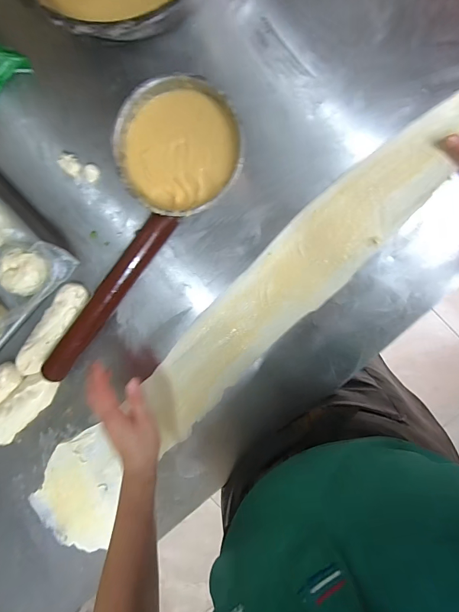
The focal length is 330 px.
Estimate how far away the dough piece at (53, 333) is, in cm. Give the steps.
Edges: (81, 284), (20, 374)
Physical size: about 16.9 cm
Size in the image = sqrt((81 - 20)^2 + (374 - 284)^2) = 109 px
Depth = focal length * physical size / size in the image = 330 * 16.9 / 109 = 51.2 cm
